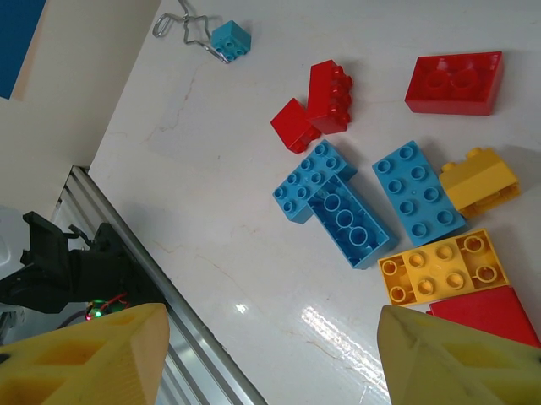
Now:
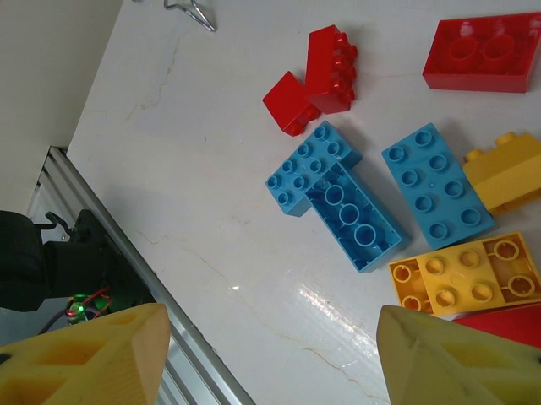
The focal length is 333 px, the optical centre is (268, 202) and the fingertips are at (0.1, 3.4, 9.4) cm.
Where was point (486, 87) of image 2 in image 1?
[458, 111]
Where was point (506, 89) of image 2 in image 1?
[473, 112]
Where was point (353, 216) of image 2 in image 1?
[348, 220]
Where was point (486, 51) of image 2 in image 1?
[455, 81]
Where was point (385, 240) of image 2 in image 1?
[376, 240]
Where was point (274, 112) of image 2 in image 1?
[280, 133]
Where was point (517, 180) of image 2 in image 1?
[479, 185]
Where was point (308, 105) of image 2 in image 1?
[310, 126]
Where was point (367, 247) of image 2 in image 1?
[360, 246]
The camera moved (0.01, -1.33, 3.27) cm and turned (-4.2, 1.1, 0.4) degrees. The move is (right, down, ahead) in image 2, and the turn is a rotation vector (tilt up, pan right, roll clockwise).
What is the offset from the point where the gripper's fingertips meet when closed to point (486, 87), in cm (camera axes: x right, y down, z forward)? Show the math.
Match in image 1: (458, 111)
Lens distortion: small
Corrected for the turn = (458, 111) rotated by (4.2, -1.1, -0.4) degrees = (453, 84)
Disparity in x = 453 - 486 = -33 px
Pixels from centre = 453 - 268 = 185 px
Depth = (focal length × move right - pixels from centre × move ahead) / disparity = (333 × 0.01 - 185 × 3.27) / (-33) = (3.33 - 604.95) / (-33) = -601.62 / (-33) = 18.2 cm
Right of the camera ≈ 12.1 cm
Down from the camera ≈ -6.4 cm
From the fingertips = (right, down, depth) - fingertips = (12.1, -6.4, 18.2) - (0.1, 3.4, 9.4) = (12.0, -9.8, 8.8) cm
Would closing now pinch that exact spot? no
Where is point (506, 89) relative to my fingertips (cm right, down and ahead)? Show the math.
Match in image 1: (473, 112)
Lens distortion: small
Corrected for the turn = (473, 112) rotated by (4.2, -1.1, -0.4) degrees = (468, 85)
Disparity in x = 468 - 506 = -38 px
Pixels from centre = 468 - 268 = 200 px
Depth = (focal length × move right - pixels from centre × move ahead) / disparity = (333 × 0.01 - 200 × 3.27) / (-38) = (3.33 - 654) / (-38) = -650.67 / (-38) = 17.1 cm
Right of the camera ≈ 12.4 cm
Down from the camera ≈ -5.9 cm
From the fingertips = (right, down, depth) - fingertips = (12.4, -5.9, 17.1) - (0.1, 3.4, 9.4) = (12.3, -9.3, 7.7) cm
Would closing now pinch that exact spot? no
